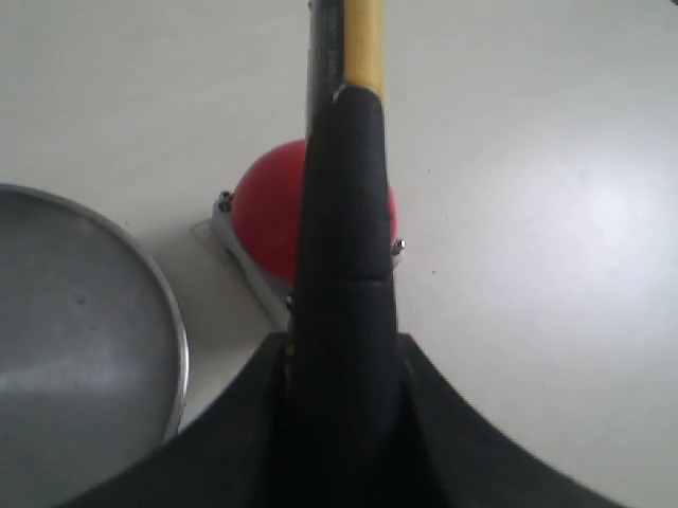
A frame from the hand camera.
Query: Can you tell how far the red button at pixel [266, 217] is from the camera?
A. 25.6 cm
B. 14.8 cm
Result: A. 25.6 cm
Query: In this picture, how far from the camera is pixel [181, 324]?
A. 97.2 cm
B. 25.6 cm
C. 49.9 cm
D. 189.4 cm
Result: B. 25.6 cm
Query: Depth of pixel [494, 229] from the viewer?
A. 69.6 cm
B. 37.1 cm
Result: B. 37.1 cm
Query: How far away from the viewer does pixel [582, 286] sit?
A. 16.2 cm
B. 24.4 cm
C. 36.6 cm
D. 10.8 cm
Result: C. 36.6 cm
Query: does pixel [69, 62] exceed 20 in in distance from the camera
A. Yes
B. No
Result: B. No
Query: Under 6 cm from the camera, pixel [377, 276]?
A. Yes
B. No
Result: B. No
